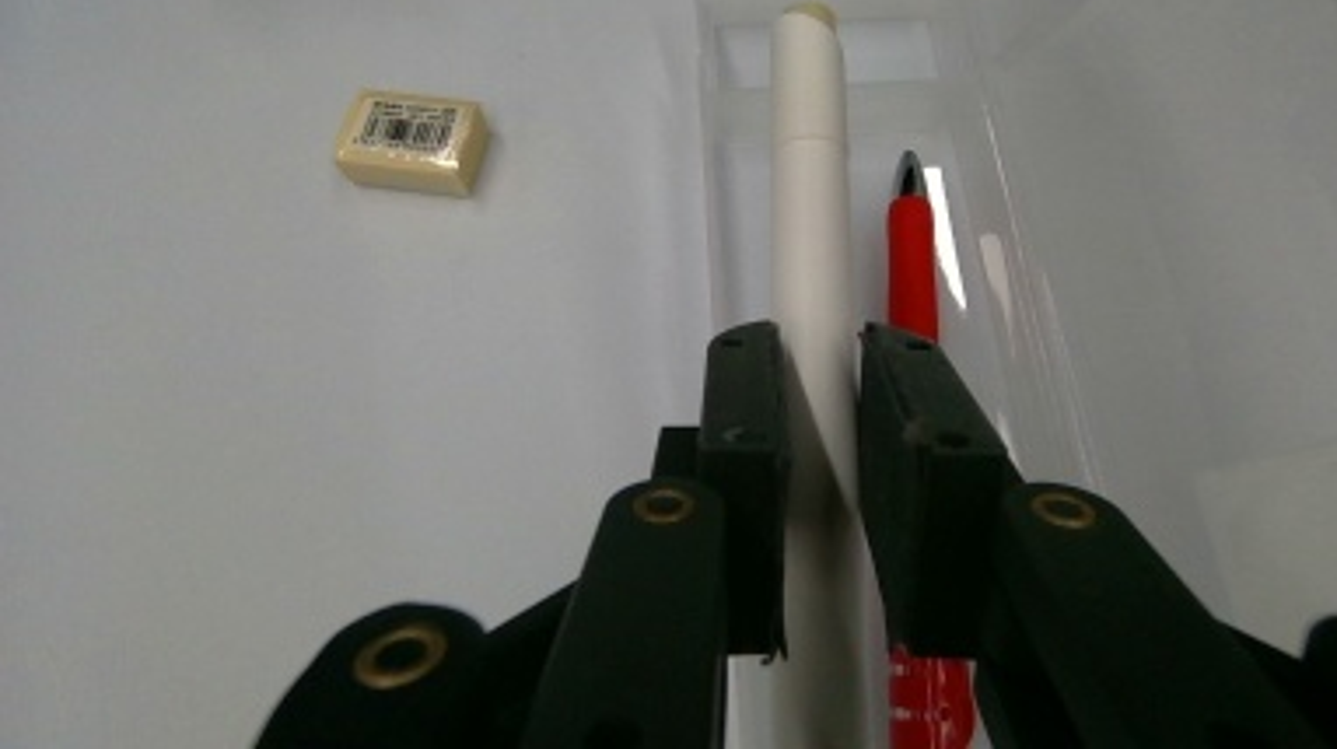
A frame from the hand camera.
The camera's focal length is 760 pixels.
Prompt: How wide is the eraser located at (414, 138) from the gripper's point of view in millimeters?
Response: 23mm

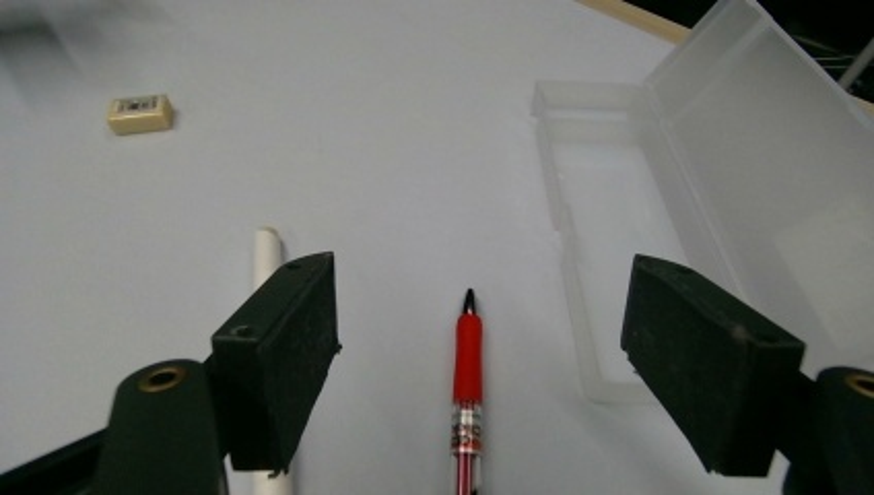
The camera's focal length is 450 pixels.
Prompt: How wide is the cream eraser located at (141, 114) from the gripper's point of view in millimeters?
Response: 21mm

